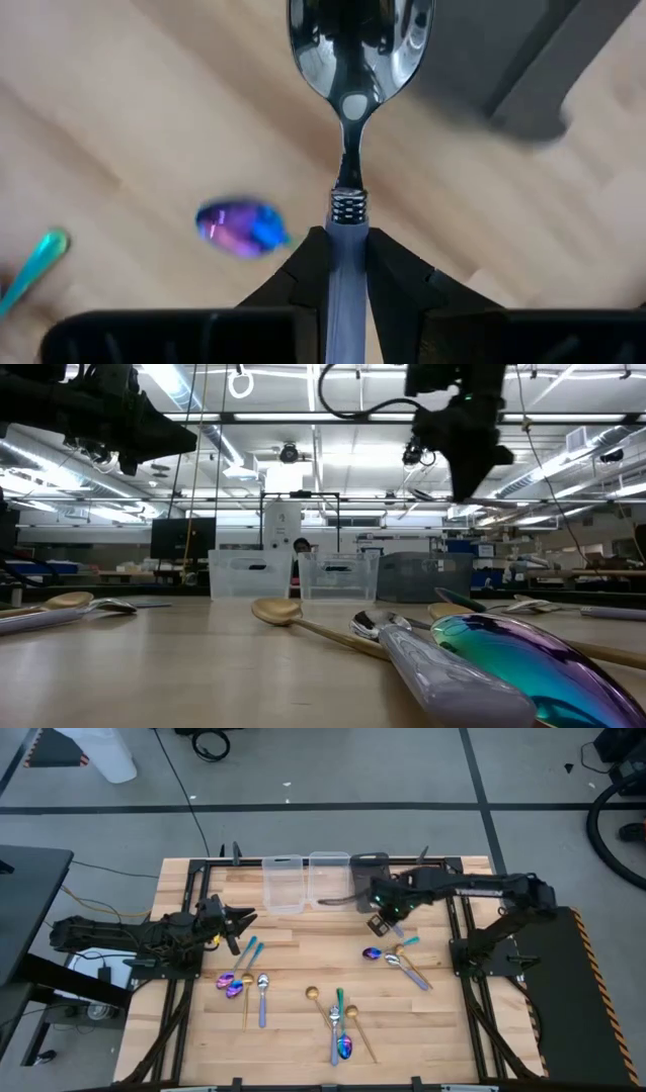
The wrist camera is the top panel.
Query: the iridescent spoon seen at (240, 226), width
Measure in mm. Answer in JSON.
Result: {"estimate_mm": 43}
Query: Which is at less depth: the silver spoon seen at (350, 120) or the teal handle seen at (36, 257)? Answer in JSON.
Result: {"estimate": "silver spoon"}
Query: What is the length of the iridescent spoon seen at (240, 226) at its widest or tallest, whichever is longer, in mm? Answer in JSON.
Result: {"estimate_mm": 64}
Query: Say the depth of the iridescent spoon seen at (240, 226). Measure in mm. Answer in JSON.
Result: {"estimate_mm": 235}
